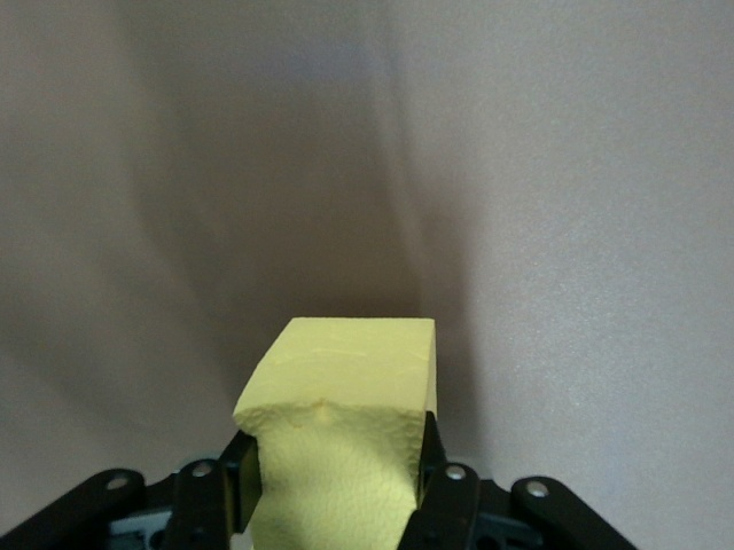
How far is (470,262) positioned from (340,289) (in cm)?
5.6

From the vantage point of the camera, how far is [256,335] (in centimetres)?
20.8

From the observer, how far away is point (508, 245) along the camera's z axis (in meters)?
0.175

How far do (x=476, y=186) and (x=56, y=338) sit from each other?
0.225m

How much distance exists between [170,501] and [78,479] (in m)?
0.212

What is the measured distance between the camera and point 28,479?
0.276 m

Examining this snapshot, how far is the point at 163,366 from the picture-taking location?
0.739ft

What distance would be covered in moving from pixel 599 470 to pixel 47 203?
283mm

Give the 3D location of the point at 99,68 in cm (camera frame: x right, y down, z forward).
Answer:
(-11.0, -8.6, 17.9)

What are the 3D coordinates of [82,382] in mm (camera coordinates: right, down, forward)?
(-157, 56, 240)

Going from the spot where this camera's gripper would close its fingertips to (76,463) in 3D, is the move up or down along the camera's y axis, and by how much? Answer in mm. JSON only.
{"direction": "down", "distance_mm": 48}

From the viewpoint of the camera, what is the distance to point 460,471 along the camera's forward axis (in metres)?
0.115

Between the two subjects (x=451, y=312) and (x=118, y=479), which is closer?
(x=118, y=479)

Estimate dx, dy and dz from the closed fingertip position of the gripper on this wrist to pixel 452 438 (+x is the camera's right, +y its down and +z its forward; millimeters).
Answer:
(49, 13, 46)

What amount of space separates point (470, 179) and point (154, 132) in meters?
0.131

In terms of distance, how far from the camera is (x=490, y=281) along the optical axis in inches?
7.12

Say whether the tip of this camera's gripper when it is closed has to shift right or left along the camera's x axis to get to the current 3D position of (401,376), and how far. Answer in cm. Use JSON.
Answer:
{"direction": "right", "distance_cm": 2.0}

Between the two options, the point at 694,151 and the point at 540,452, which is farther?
the point at 540,452

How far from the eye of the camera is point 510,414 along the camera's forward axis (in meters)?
0.200

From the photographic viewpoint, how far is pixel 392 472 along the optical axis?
0.130 m

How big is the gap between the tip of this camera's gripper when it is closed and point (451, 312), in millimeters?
70

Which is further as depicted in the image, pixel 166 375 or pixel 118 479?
pixel 166 375

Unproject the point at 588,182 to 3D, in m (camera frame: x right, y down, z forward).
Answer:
(0.080, -0.036, 0.162)

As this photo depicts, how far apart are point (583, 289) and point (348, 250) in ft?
0.314

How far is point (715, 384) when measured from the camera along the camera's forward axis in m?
0.179

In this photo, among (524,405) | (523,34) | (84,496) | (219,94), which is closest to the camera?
(84,496)

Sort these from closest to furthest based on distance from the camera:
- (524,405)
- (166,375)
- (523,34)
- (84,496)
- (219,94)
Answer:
(84,496)
(523,34)
(219,94)
(524,405)
(166,375)
